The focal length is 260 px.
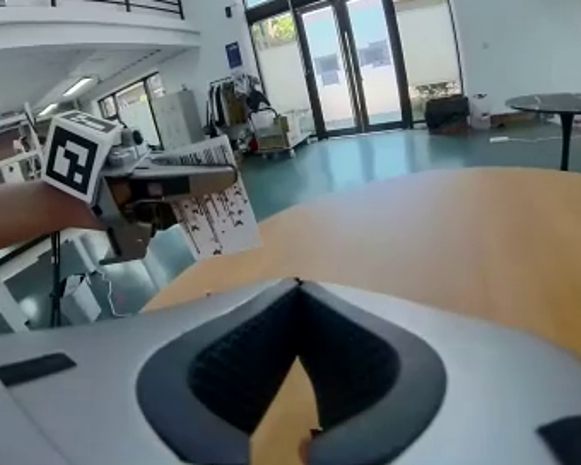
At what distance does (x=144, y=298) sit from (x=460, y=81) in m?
4.40

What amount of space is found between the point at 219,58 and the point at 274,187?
108.69 inches

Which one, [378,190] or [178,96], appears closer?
[378,190]

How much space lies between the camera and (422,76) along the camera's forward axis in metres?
2.98

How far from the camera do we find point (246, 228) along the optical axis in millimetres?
300

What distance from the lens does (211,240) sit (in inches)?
12.22

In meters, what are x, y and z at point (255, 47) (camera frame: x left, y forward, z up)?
(0.633, 3.523, 3.028)

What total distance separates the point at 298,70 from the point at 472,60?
8.660 feet

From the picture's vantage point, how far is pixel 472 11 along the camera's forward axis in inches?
80.24

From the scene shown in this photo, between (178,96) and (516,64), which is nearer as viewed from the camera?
(516,64)

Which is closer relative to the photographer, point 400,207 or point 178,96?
point 400,207

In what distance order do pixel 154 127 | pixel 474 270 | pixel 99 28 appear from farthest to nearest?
pixel 154 127 > pixel 99 28 > pixel 474 270

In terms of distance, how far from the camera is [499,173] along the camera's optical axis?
1.464ft

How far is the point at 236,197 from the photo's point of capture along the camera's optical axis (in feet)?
0.91

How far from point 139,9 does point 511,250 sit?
4.81 meters

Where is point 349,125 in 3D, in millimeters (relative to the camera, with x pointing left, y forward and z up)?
(-957, 3820, 1687)

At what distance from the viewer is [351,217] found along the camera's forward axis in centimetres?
50.5

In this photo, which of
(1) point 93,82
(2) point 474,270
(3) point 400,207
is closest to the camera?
(2) point 474,270

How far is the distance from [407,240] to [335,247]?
120 millimetres

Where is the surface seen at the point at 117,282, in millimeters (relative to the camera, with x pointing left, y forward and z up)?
(1274, 1797, -433)

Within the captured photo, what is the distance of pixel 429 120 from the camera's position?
9.691ft

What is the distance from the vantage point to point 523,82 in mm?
2289

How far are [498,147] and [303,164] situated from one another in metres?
2.31
